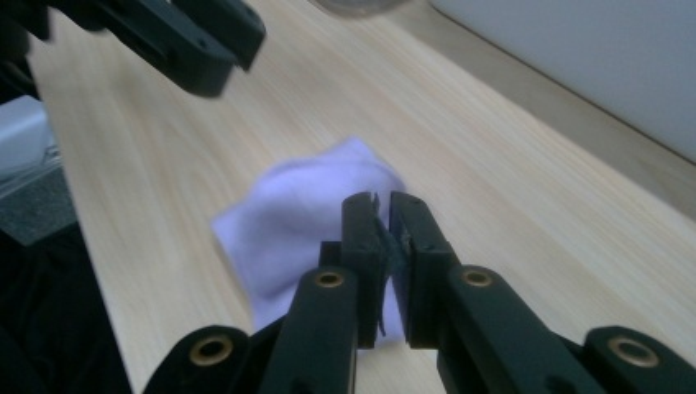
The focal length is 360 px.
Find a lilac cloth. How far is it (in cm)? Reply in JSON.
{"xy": [271, 230], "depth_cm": 17.6}
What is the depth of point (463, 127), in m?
0.205
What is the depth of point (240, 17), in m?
0.139
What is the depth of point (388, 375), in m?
0.144
